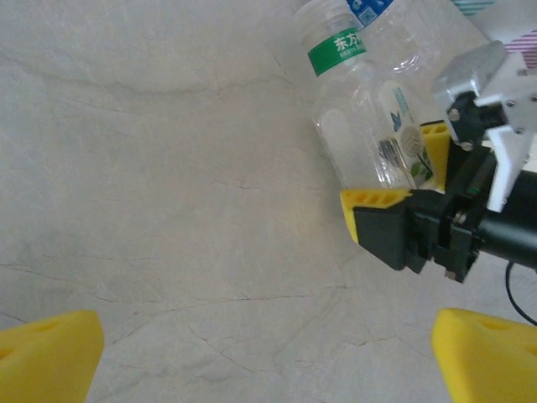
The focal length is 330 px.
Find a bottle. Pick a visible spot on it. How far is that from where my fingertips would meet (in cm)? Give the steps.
Where the fingertips would meet: at (266, 327), depth ≈ 9.3 cm
Bottle: at (364, 117), depth ≈ 22.5 cm
Forward = object depth - fingertip depth = 22.5 - 9.3 = 13.2 cm
Right of the fingertips ≈ 6.8 cm
Down from the fingertips ≈ -9.3 cm
Straight-line distance = sqrt(forward^2 + right^2 + down^2) = sqrt(13.2^2 + 6.8^2 + (-9.3)^2) = 17.5 cm
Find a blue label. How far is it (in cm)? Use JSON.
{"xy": [370, 14], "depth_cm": 28.1}
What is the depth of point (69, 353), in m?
0.08
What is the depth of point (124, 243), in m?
0.20
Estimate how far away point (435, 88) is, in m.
0.17
